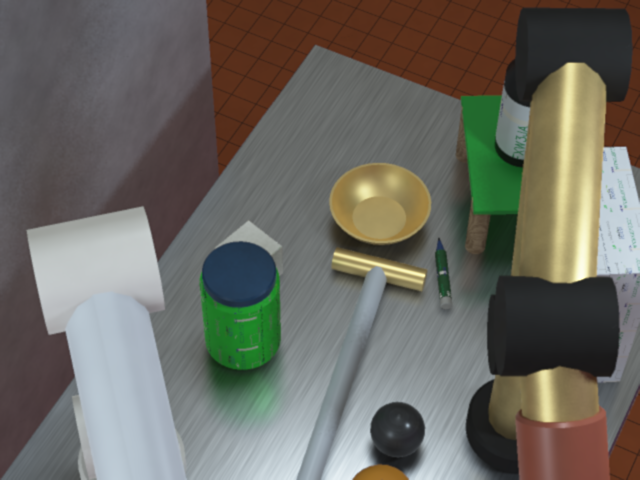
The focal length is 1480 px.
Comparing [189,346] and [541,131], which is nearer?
[541,131]

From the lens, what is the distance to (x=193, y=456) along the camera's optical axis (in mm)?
1605

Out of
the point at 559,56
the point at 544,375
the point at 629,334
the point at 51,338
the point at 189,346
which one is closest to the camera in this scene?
the point at 544,375

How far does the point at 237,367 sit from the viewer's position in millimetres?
1662

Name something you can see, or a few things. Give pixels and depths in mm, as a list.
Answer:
- bowl [380,203]: 1810 mm
- hammer [353,346]: 1661 mm

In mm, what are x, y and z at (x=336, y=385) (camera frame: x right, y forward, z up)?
(18, 1631, -160)

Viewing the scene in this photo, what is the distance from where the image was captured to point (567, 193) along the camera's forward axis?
1189mm

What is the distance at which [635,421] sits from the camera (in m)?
2.567

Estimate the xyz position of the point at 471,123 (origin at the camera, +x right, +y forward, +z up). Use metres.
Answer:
(0.182, 1.772, 0.140)

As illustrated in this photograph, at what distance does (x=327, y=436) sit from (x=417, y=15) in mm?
1717

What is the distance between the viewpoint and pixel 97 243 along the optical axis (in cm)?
114.3

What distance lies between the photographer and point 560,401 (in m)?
1.155

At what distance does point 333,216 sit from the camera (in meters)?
1.760

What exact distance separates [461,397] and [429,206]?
24.8 cm

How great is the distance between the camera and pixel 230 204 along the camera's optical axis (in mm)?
1812

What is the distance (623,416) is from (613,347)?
525 mm

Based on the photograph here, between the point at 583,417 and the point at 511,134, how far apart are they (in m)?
0.594

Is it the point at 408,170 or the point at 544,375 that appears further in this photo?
the point at 408,170
